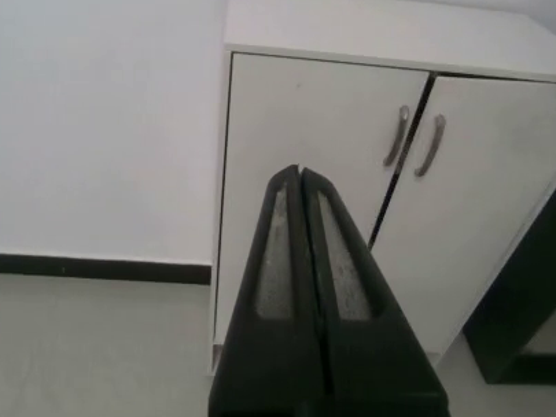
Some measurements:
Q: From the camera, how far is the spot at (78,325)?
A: approximately 118.8 centimetres
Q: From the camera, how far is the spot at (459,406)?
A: approximately 118.1 centimetres
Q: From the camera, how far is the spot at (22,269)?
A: approximately 125.1 centimetres
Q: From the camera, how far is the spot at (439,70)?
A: approximately 63.1 centimetres
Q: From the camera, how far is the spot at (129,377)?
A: approximately 111.6 centimetres
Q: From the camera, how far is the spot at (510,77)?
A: approximately 64.9 centimetres
